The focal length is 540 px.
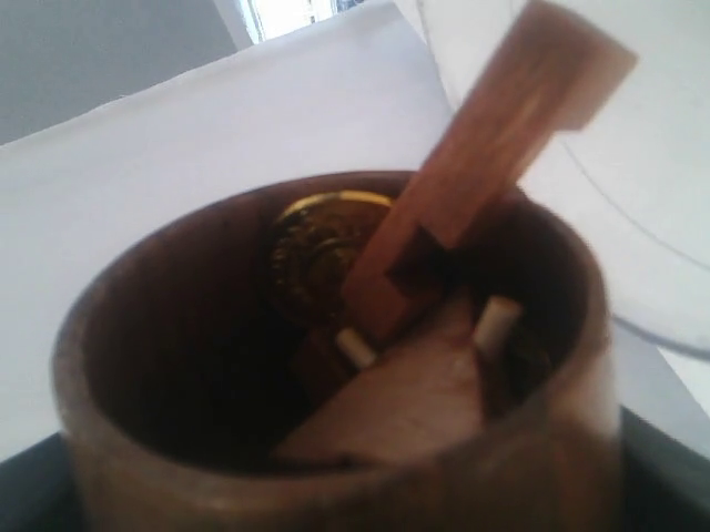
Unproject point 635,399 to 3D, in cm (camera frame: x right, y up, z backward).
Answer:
(19.2, -10.8, -37.5)

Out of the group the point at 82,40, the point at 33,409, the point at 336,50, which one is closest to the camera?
the point at 33,409

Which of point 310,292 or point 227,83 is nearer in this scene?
point 310,292

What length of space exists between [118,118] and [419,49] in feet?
1.06

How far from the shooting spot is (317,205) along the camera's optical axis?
0.366 ft

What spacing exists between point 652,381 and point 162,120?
49.4 centimetres

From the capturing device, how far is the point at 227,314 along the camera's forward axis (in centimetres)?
11.3

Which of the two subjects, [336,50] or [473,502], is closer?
[473,502]

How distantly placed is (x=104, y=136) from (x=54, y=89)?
36.4cm

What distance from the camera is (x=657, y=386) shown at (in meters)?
0.38

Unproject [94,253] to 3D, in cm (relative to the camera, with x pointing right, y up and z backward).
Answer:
(-23.0, -1.1, -48.8)

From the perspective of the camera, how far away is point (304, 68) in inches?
22.74

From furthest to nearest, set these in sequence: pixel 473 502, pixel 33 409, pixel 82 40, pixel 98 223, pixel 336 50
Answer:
1. pixel 82 40
2. pixel 336 50
3. pixel 98 223
4. pixel 33 409
5. pixel 473 502

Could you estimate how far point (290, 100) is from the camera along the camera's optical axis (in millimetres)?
556

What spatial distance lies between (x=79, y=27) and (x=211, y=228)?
0.86 m

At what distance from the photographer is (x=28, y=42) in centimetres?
78.7

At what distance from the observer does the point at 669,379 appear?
0.38m

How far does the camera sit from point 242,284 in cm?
11.3

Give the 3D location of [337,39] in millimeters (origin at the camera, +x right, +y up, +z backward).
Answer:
(-17, 219, -594)

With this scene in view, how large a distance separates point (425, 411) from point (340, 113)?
0.48 metres

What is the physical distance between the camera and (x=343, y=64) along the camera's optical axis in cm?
57.2

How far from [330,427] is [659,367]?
0.37m
